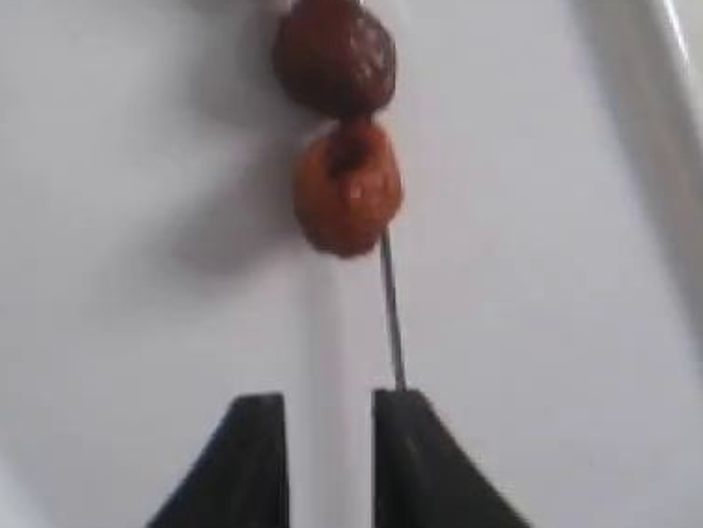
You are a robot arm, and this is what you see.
### Distance of the point at (222, 56) from the lens?
The camera is separated from the point at (222, 56) by 17.7 centimetres.

### Distance of the point at (510, 109) from the lens?
The camera is separated from the point at (510, 109) by 20.9 centimetres.

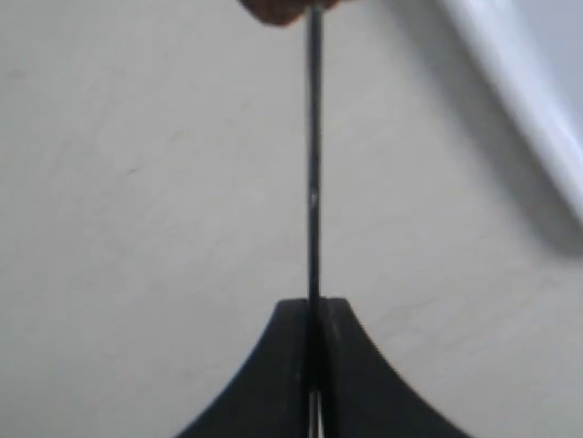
### Distance of the point at (452, 429) from the lens?
The camera is separated from the point at (452, 429) by 6.9 centimetres.

### Distance of the point at (535, 93) from the lens?
The camera is separated from the point at (535, 93) by 17.6 centimetres.

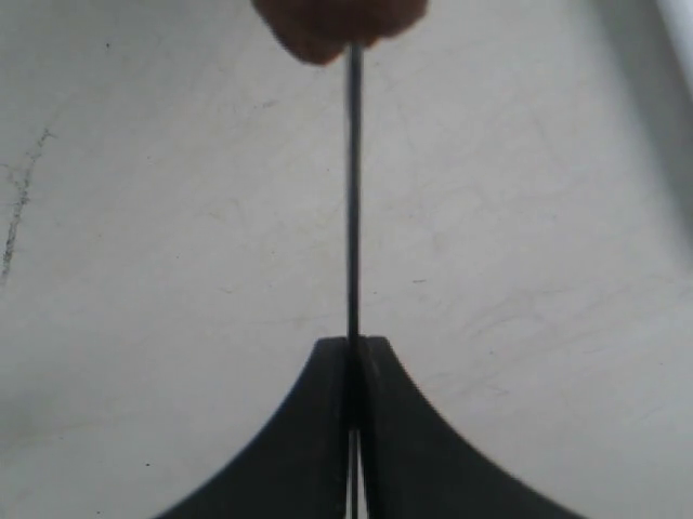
### Distance of the point at (85, 23) from the lens?
The camera is separated from the point at (85, 23) by 15.9 centimetres.

### Distance of the point at (198, 452) from the lens?
The camera is separated from the point at (198, 452) by 23.5 centimetres.

